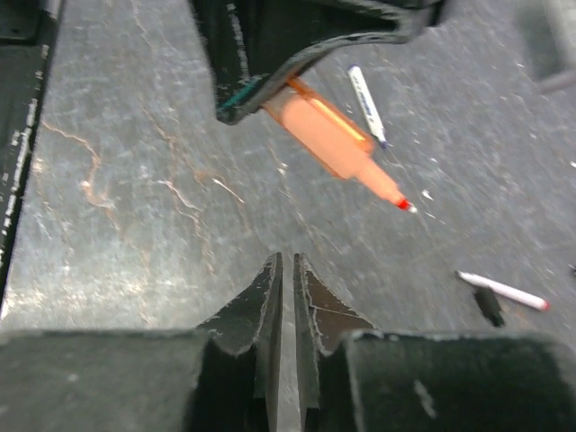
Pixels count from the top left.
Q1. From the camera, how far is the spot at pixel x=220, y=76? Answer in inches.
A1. 7.7 inches.

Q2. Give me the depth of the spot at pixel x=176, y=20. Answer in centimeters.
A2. 42.8 centimeters.

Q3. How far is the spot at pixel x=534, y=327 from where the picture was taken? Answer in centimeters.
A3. 33.1 centimeters.

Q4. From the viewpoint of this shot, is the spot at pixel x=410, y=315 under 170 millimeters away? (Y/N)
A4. N.

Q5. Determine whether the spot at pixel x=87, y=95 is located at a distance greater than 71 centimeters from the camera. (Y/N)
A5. N.

